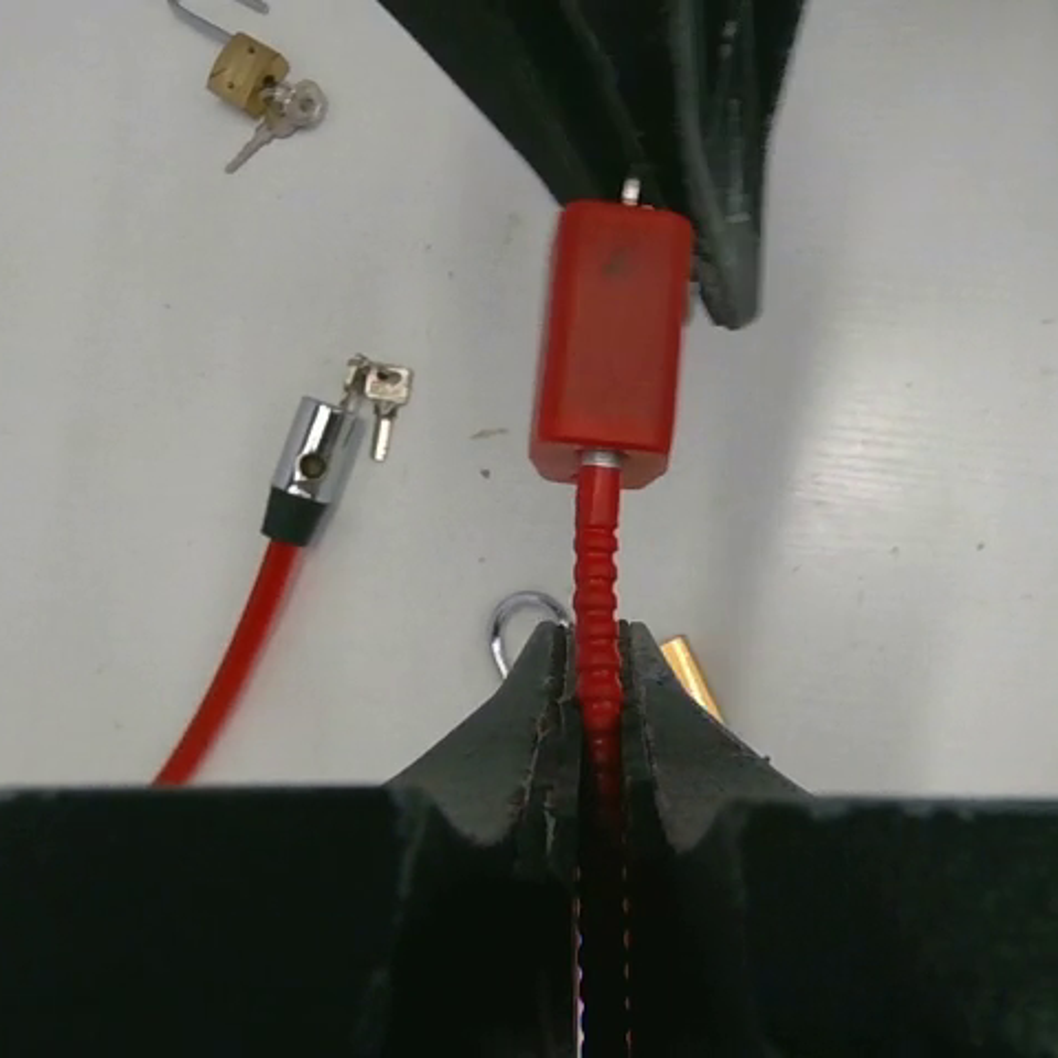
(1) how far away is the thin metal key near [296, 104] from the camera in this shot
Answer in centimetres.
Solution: In this image, the depth of the thin metal key near [296, 104] is roughly 38.0 centimetres.
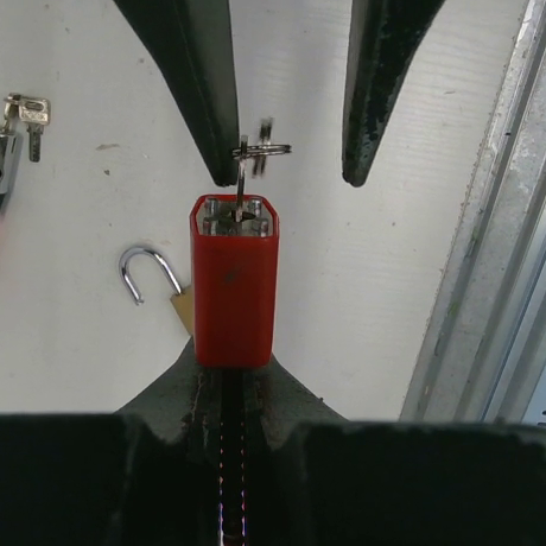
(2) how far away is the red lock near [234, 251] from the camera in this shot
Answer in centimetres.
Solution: In this image, the depth of the red lock near [234, 251] is roughly 9.2 centimetres.
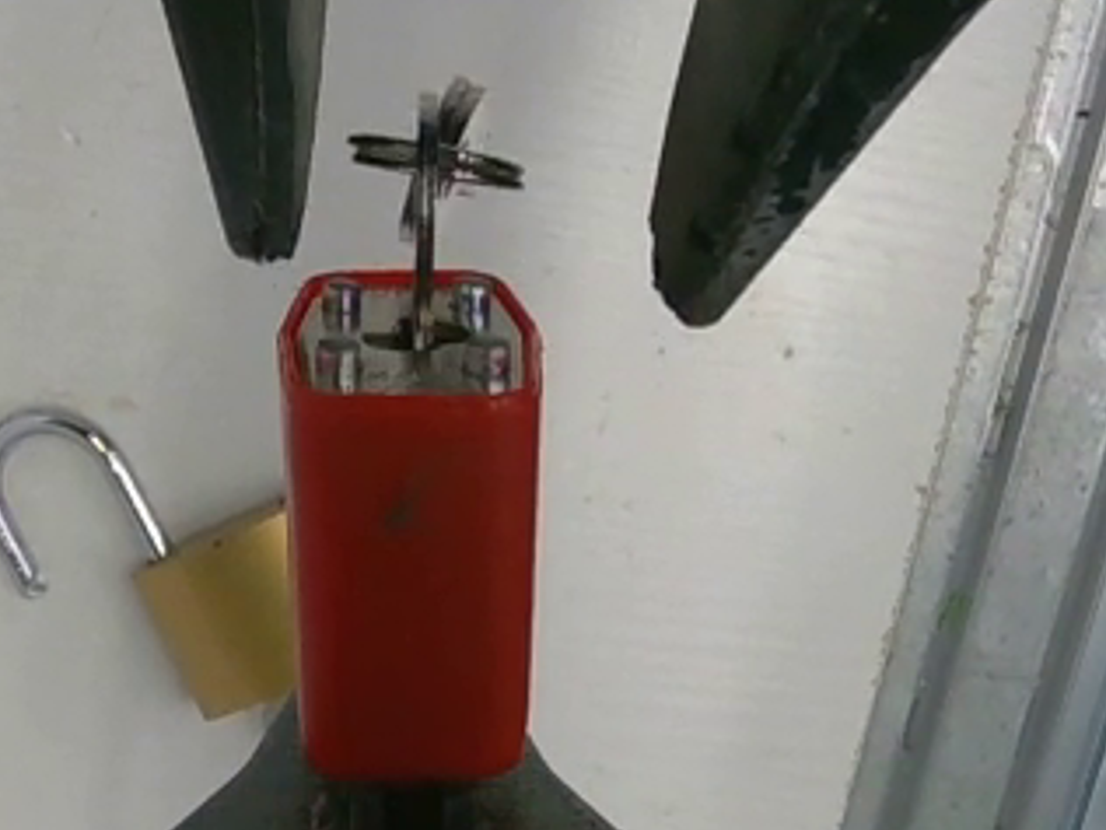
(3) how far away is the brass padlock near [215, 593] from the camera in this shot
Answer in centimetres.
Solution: In this image, the depth of the brass padlock near [215, 593] is roughly 30.9 centimetres.
